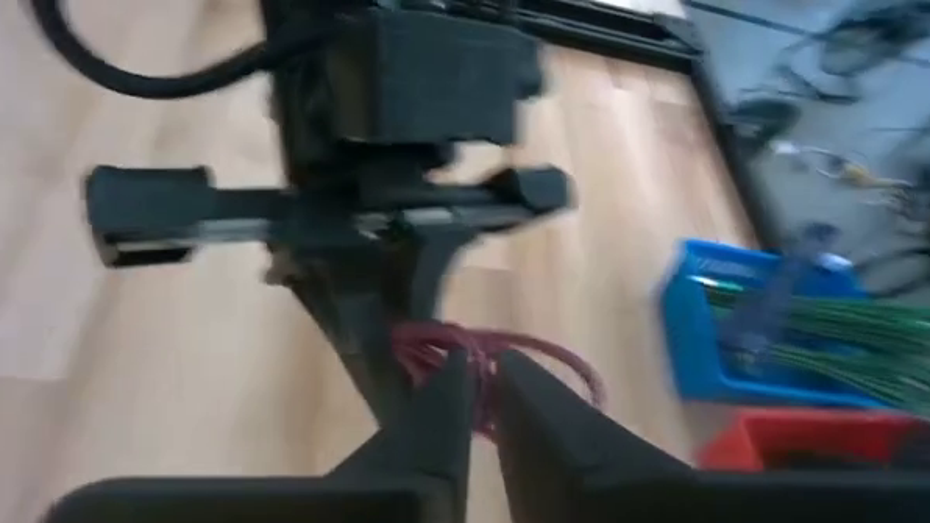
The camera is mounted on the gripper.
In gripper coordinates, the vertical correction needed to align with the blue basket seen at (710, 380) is 11.7 cm down.
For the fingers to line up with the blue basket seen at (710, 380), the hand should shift 16.7 cm right.
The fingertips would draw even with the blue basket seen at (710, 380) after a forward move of 19.0 cm.
